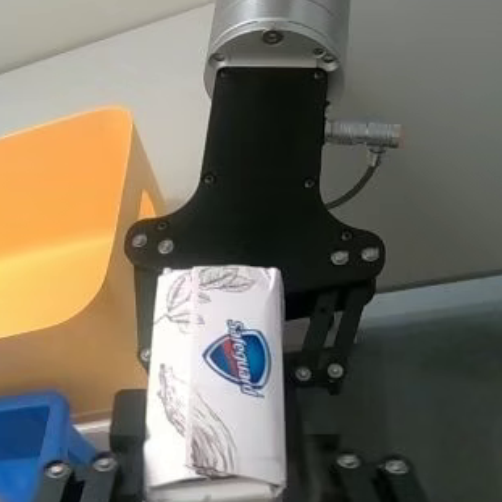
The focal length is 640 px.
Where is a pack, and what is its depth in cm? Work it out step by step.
Location: (218, 380)
Opposite edges: (147, 404), (283, 404)
Span in pixels = 283 − 147 = 136 px
Real span ≈ 3.2 cm
Depth = focal length × real span / span in pixels = 640 × 3.2 / 136 = 15.1 cm
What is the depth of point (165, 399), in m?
0.151
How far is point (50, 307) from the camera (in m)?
0.598
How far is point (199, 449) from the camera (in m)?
0.142
